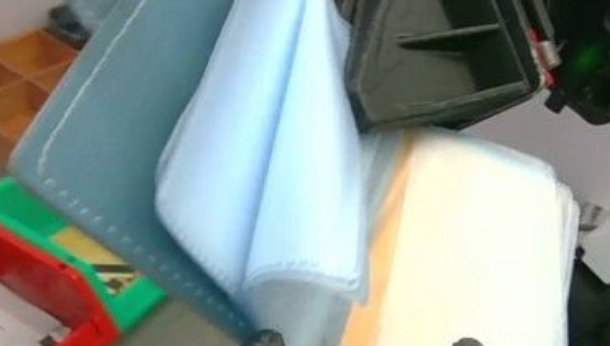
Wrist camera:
[INFO] the spot at (x=587, y=77) depth from viewpoint (meters): 0.344
[INFO] the spot at (x=463, y=99) camera range (meters): 0.222
[INFO] lens-to-spot at (x=199, y=100) distance (meters): 0.145
